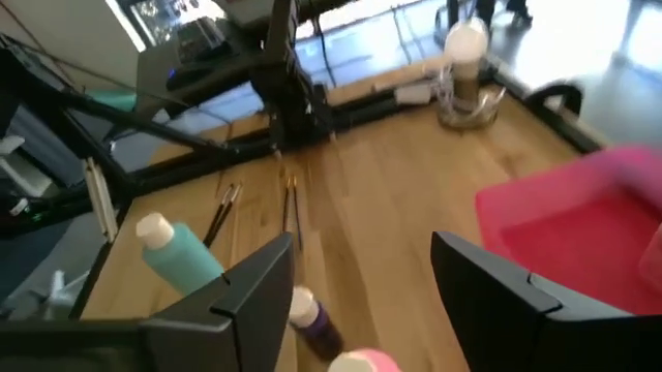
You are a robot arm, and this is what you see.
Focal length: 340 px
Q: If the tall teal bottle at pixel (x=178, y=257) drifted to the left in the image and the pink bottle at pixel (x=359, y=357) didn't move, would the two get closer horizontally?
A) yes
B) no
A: B
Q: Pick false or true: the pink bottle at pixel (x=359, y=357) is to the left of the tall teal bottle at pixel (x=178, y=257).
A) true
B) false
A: B
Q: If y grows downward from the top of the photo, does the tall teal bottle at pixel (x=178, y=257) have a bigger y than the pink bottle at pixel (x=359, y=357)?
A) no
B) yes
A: A
